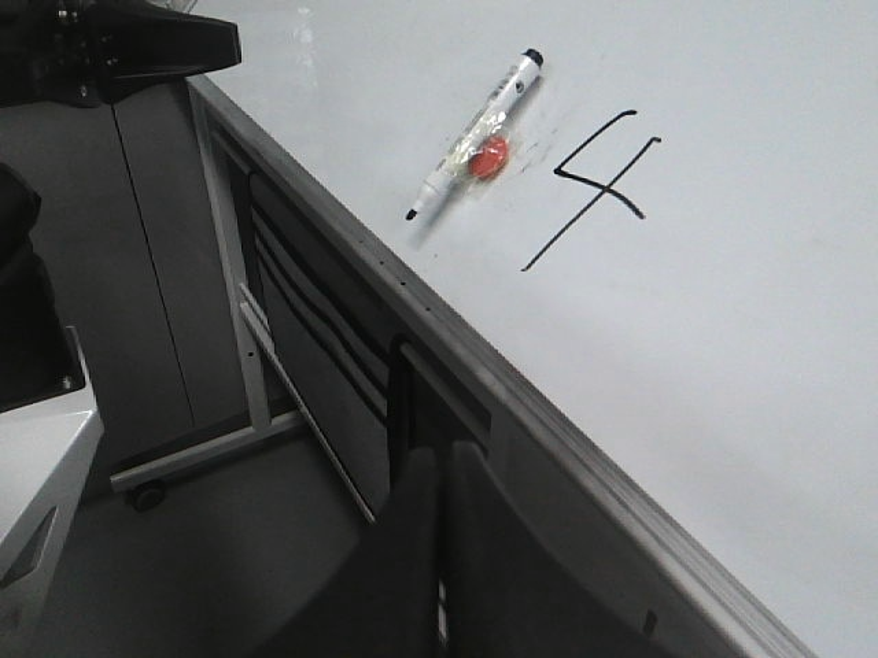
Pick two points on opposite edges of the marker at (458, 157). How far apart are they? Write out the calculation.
Real span ≈ 12.7 cm
Edges: (413, 218), (538, 52)
Span in pixels = sqrt((538 - 413)^2 + (218 - 52)^2) = 208 px
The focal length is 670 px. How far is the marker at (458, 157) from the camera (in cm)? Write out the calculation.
Depth = focal length * real span / span in pixels = 670 * 12.7 / 208 = 40.9 cm
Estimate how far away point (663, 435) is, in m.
0.29
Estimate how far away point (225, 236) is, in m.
1.12
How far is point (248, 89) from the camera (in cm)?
67.9
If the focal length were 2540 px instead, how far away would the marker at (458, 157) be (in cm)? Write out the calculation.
Depth = focal length * real span / span in pixels = 2540 * 12.7 / 208 = 155.1 cm
